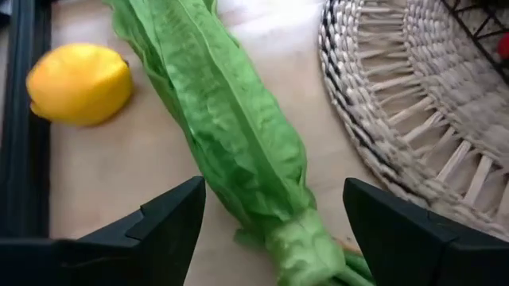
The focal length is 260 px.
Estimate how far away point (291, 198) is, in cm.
12.0
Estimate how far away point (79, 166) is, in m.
0.18
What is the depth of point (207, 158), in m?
0.13
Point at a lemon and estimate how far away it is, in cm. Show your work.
Position in the image: (79, 83)
Opposite edges: (79, 43), (79, 125)
Size in the image = 125 - 43 = 82 px
Physical size ≈ 5.7 cm
Distance = focal length * physical size / size in the image = 260 * 5.7 / 82 = 18.1 cm
